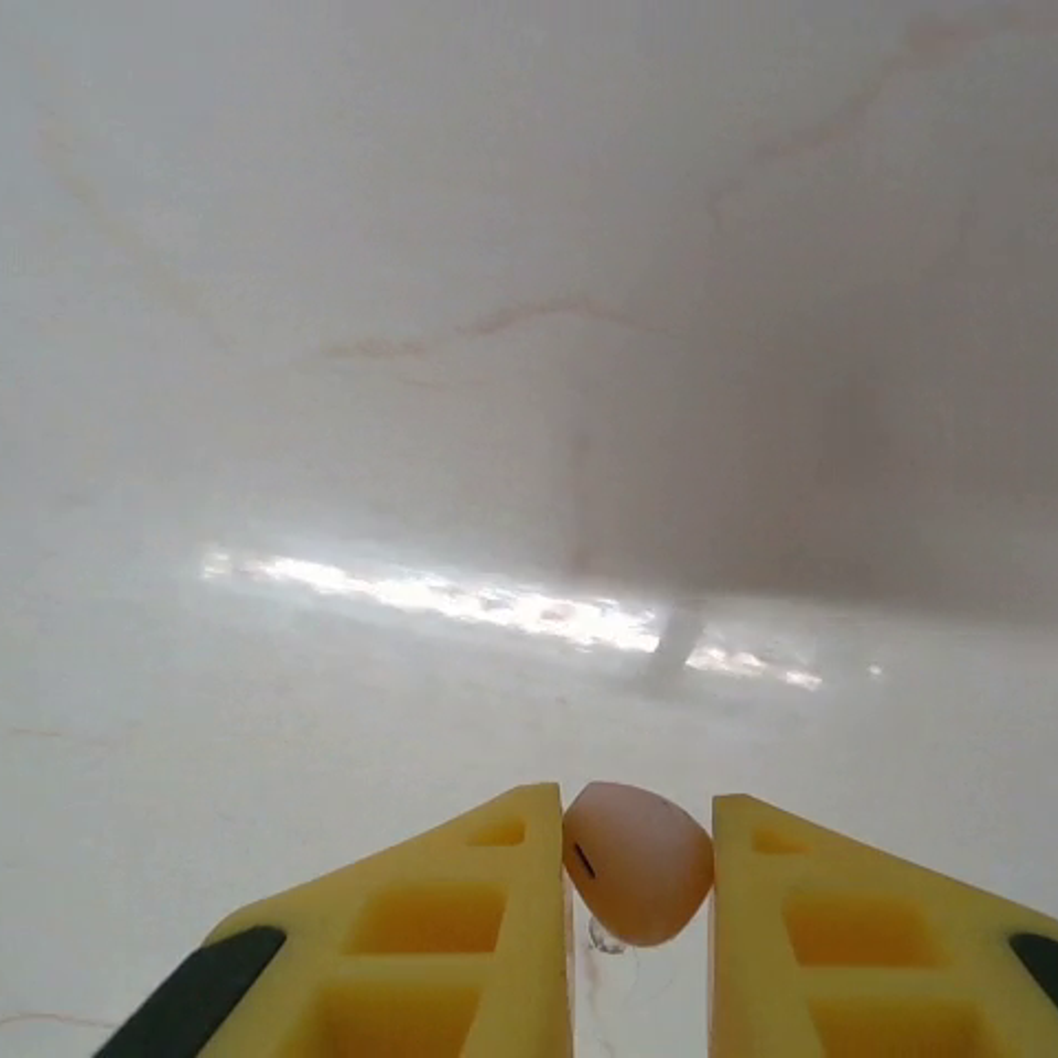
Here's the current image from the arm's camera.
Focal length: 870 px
Is the pale pink earbud near x=640, y=860 more than 4 centimetres in width? Answer yes or no. -> no
